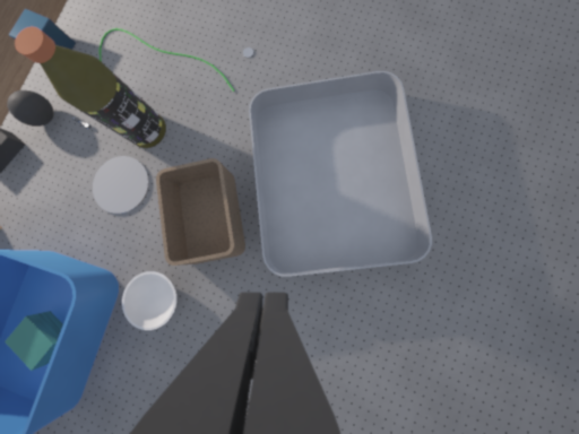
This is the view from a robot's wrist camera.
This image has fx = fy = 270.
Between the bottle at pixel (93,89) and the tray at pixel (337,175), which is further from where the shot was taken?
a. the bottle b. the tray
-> b
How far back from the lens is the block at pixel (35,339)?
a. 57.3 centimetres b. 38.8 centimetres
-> b
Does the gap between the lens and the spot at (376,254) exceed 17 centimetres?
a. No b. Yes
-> b
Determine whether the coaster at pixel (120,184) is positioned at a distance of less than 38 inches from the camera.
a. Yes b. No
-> a
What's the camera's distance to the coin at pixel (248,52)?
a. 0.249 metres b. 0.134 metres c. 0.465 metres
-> c
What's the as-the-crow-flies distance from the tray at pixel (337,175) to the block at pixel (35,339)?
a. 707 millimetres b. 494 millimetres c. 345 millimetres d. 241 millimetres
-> b
